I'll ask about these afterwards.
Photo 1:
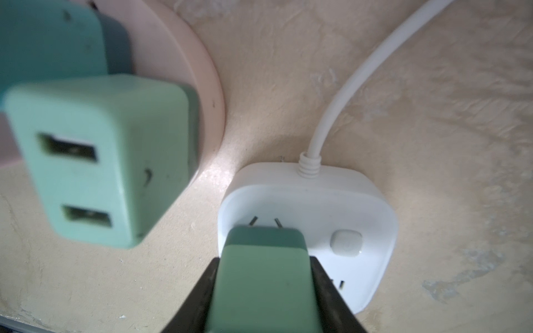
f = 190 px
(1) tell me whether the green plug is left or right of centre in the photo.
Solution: left
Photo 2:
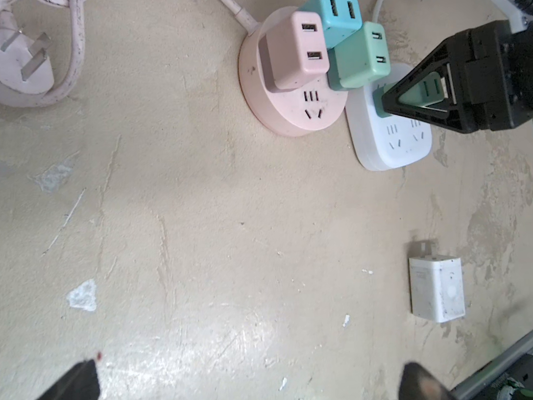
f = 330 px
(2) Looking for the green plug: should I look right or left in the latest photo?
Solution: right
